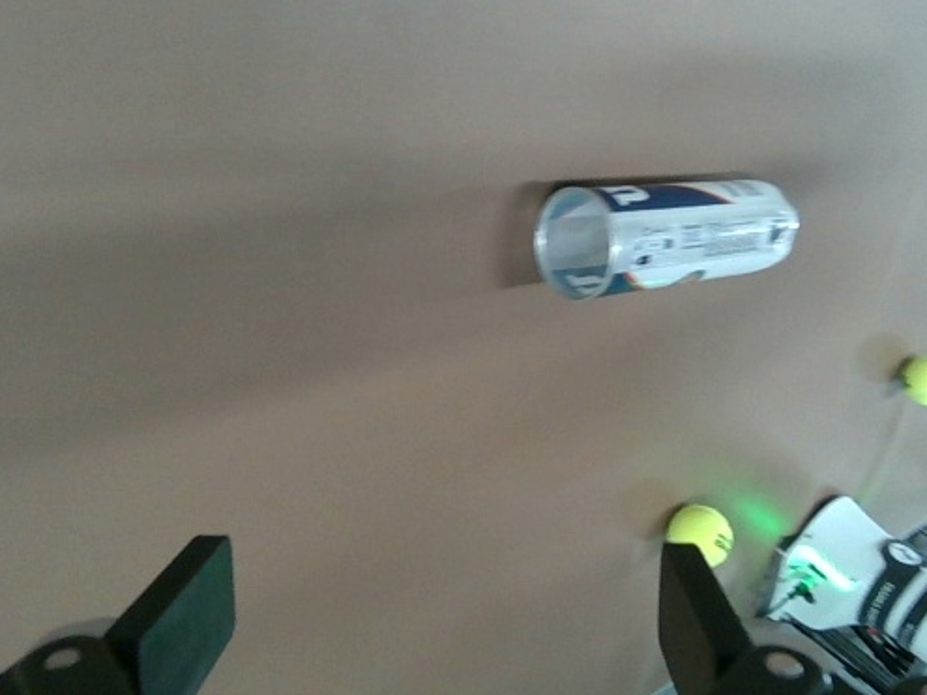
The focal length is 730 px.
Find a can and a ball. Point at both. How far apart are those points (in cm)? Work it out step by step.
Can: pixel (626, 238), depth ≈ 46.3 cm
Ball: pixel (701, 525), depth ≈ 76.7 cm
Gap across the image ≈ 30.6 cm
Depth gap = 76.7 − 46.3 = 30.4 cm
Straight-line distance = √(gap across the image² + depth gap²) = √(30.6² + 30.4²) = 43.1 cm
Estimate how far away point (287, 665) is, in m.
0.544
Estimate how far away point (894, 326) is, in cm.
93.2
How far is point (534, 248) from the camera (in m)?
0.512
